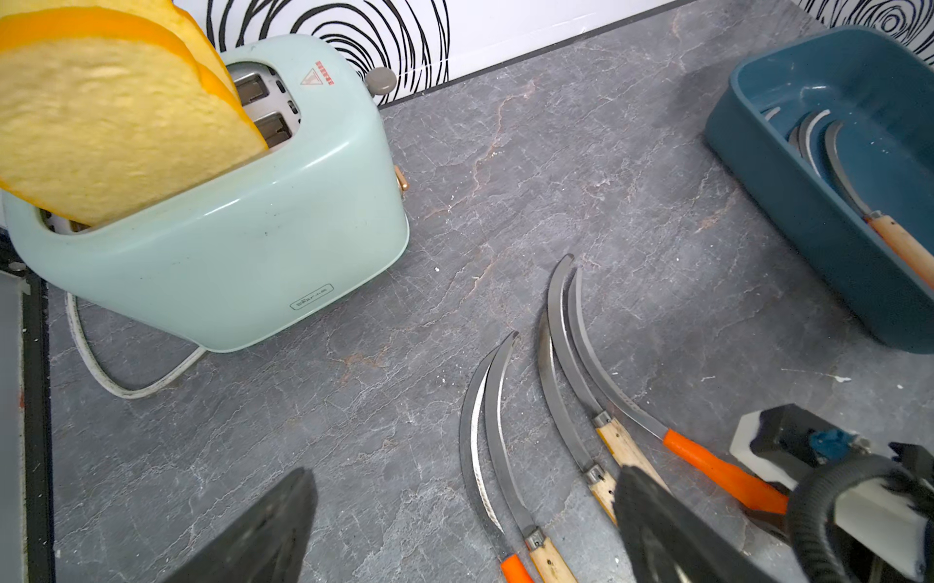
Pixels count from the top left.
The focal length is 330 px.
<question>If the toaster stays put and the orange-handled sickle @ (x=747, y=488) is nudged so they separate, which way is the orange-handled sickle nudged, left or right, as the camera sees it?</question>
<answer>right</answer>
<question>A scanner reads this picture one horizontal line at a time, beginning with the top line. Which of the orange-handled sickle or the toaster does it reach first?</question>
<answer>the toaster</answer>
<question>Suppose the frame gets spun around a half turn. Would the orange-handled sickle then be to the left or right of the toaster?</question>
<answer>left</answer>
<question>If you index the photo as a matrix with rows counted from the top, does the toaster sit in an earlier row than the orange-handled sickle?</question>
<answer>yes</answer>
